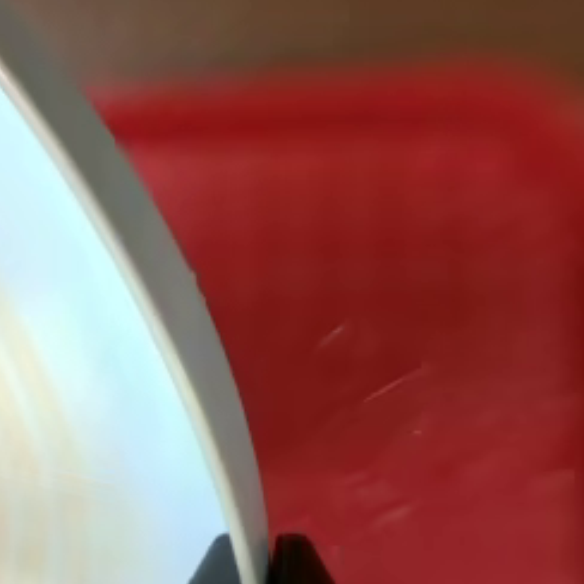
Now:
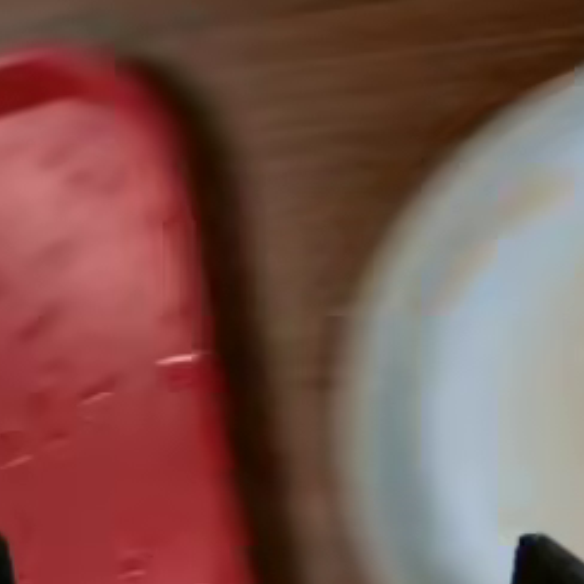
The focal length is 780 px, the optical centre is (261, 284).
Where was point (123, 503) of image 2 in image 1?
out of view
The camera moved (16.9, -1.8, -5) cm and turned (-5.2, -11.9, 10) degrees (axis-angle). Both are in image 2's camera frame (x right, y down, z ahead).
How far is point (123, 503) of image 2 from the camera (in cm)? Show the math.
Match in image 1: out of view, so can't triangulate
Estimated depth ≈ 25.0 cm
